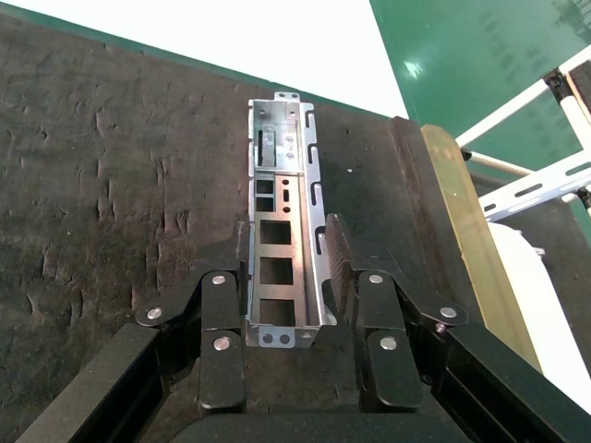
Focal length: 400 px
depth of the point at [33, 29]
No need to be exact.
I'd say 196 mm.
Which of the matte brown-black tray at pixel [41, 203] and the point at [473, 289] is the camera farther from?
The point at [473, 289] is more distant.
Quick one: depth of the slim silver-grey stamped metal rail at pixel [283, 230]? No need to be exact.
It's roughly 183 mm from the lens.
